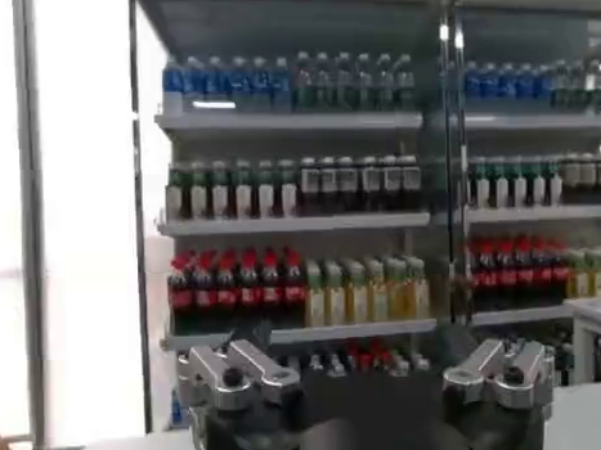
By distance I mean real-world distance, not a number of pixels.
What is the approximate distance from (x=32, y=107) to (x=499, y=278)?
2.036 m

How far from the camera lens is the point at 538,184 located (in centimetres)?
149.0

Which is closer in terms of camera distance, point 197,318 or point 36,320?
point 197,318

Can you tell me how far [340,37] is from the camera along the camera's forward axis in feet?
5.099

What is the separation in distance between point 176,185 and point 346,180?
55.4 centimetres

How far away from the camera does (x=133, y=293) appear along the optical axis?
1952 millimetres

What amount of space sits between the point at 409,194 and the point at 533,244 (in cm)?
52.7

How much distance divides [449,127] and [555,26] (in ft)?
2.403

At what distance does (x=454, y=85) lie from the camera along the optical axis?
133.2cm

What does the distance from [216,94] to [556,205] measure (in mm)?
1282

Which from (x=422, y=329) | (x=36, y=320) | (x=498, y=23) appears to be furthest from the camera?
(x=36, y=320)

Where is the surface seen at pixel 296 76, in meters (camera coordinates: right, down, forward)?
(-0.010, -0.508, 1.457)

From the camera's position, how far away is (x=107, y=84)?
1953mm

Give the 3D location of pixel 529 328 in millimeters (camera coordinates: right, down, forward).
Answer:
(901, 407, 1593)

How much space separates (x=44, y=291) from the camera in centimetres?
192.9

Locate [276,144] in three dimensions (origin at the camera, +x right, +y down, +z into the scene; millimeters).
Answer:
(-89, -306, 1633)

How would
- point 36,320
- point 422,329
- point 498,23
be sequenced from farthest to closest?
point 36,320 → point 498,23 → point 422,329

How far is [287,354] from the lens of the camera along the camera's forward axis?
1557 millimetres

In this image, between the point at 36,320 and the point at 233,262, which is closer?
the point at 233,262

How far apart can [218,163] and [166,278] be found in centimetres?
41.0

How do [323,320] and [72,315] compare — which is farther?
[72,315]

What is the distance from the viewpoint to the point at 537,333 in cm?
158.4

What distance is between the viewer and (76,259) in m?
1.940
